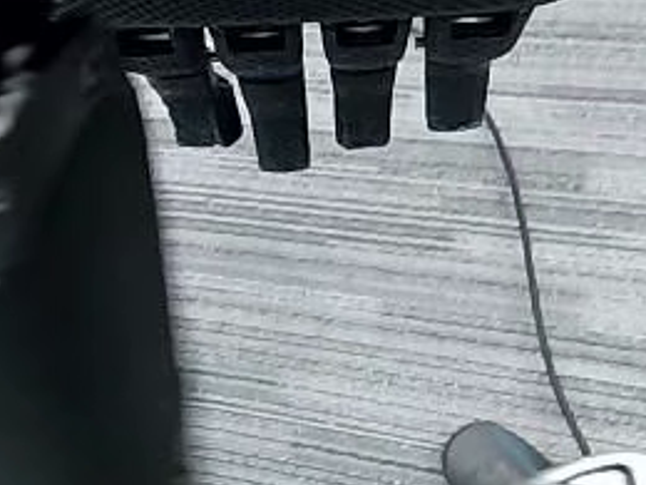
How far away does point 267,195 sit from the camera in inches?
26.15

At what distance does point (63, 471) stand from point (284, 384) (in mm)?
575

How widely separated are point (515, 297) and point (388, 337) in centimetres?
10.5

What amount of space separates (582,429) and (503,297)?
0.366ft

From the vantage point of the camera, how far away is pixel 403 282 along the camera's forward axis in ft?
2.059

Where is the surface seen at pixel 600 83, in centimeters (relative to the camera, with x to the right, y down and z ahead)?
(22.5, -13.1, 62.3)

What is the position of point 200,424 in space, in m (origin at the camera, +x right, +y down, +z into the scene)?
(-0.105, 0.153, 0.637)

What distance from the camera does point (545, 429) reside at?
1.933 feet

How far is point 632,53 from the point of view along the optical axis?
0.622 metres

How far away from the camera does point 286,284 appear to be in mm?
647

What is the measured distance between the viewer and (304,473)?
2.020ft

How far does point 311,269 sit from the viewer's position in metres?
0.645

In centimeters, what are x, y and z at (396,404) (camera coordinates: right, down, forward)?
(5.7, 12.9, 61.2)

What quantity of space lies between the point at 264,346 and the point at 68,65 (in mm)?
590

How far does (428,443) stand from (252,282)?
196mm

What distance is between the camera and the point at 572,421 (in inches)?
23.06

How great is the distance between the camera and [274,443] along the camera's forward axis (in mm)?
625

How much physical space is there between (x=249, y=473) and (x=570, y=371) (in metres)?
0.267
